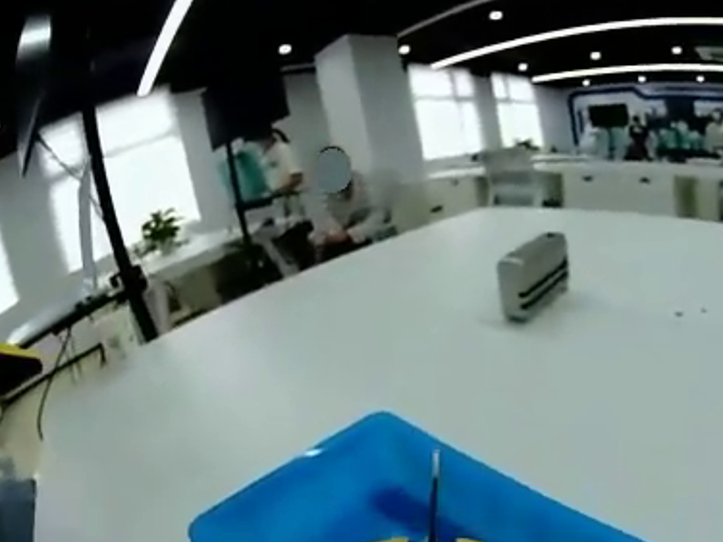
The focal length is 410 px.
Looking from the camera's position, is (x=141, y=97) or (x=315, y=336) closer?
(x=315, y=336)

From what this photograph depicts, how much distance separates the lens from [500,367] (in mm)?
316

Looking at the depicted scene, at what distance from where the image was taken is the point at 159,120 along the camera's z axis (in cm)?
382.3

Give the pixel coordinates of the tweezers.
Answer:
(434, 515)

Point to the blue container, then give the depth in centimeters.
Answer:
[288,515], 17.5 centimeters

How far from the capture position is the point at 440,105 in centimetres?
524.3

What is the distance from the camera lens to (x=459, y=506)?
160 mm

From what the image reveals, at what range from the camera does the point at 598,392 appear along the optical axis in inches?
9.73

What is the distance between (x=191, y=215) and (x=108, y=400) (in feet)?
13.32

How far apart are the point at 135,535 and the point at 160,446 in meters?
0.11

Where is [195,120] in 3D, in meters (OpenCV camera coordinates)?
(-1.871, -1.719, 4.075)

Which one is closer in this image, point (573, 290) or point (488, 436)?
point (488, 436)

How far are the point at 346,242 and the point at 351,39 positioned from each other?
8.843ft

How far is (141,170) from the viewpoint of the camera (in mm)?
3766

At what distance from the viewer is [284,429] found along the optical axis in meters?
0.30

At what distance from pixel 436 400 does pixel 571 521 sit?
0.610 ft

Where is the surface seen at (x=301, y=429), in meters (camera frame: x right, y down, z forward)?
(-0.049, 0.120, 0.297)

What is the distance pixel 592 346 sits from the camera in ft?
1.01

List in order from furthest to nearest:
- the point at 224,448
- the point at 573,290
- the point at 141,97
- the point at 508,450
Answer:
the point at 141,97
the point at 573,290
the point at 224,448
the point at 508,450
